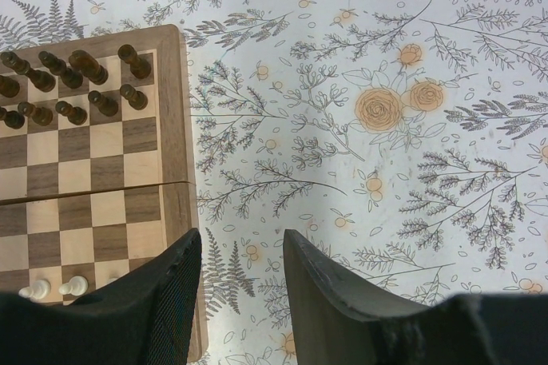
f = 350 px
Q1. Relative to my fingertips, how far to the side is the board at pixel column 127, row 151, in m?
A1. left: 0.100

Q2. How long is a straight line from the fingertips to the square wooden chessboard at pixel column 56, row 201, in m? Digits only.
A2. 0.222

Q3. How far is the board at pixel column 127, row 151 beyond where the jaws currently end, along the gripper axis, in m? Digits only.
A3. 0.137

